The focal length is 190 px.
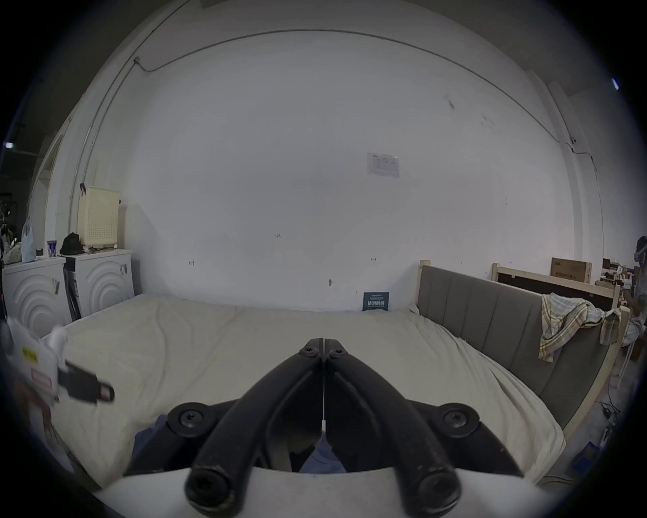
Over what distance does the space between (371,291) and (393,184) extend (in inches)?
28.68

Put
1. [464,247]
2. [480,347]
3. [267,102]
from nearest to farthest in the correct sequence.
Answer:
1. [480,347]
2. [267,102]
3. [464,247]

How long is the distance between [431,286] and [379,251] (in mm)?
394

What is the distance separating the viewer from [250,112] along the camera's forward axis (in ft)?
3.508

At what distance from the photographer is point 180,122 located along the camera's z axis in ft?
3.391

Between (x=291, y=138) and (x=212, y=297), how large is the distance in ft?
3.976

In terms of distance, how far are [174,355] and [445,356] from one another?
1.010 m

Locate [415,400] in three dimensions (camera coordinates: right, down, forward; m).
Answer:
(0.257, 0.394, 0.401)

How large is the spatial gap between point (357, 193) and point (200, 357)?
1.193m

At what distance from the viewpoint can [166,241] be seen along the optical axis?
113.1 cm

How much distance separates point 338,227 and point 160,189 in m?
1.440

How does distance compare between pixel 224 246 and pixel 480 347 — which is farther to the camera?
pixel 224 246

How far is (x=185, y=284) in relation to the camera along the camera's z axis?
116.2 cm

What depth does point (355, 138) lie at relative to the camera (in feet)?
3.700

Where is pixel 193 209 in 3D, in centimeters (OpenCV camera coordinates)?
(-91.4, -34.8, 112.4)

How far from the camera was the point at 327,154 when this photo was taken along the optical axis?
3.715 ft

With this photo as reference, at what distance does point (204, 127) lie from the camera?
105.9 centimetres

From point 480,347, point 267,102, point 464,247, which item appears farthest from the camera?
point 464,247

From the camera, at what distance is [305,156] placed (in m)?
1.128

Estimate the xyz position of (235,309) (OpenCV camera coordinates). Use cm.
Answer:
(-53.3, 30.5, 105.5)

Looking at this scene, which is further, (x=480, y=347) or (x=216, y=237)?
(x=216, y=237)

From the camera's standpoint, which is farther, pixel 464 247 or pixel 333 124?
pixel 464 247

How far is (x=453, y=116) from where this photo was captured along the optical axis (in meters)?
1.122
